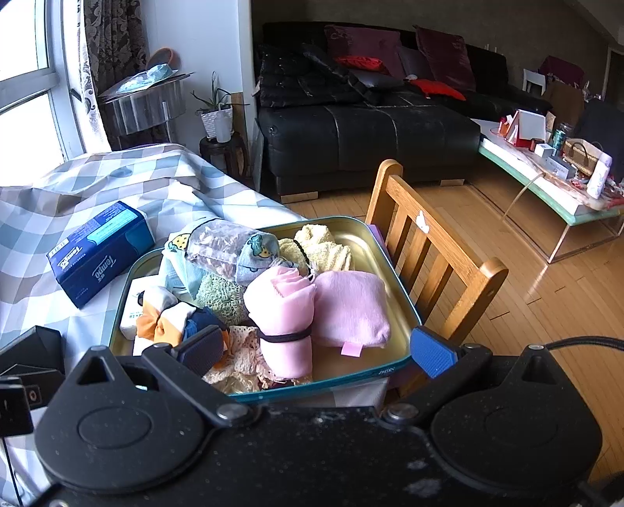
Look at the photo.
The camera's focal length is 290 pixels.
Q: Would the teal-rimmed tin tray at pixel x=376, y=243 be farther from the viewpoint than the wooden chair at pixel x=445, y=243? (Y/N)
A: Y
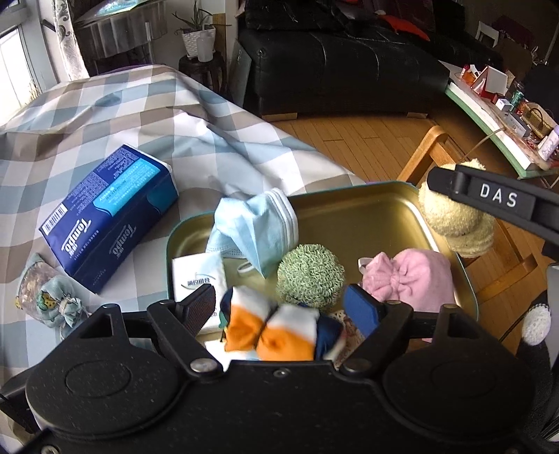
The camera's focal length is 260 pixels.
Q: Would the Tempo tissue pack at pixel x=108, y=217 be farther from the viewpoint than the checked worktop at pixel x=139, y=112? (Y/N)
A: N
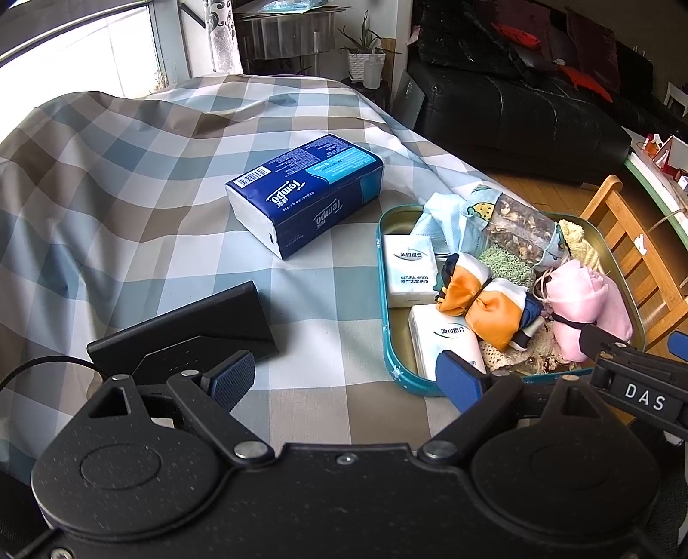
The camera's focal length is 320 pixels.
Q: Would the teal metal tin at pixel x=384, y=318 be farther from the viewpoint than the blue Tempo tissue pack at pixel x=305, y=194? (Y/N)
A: N
